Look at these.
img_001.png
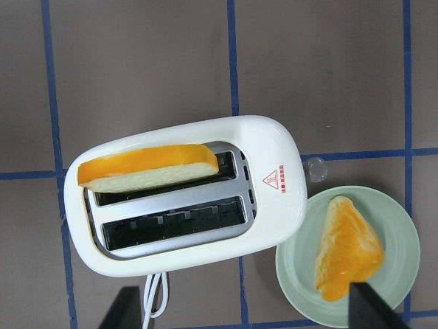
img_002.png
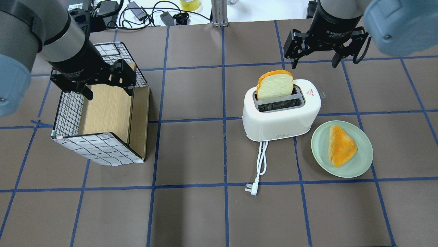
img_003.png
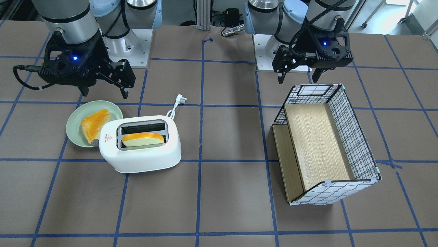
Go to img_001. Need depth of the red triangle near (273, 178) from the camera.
~30.9 cm.
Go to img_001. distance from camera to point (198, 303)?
~48.9 cm.
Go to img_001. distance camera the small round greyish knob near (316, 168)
~47.2 cm.
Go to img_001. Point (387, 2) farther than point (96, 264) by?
~15.3 cm.
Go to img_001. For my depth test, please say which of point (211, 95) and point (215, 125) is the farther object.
Point (211, 95).
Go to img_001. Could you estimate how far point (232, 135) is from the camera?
~30.8 cm.
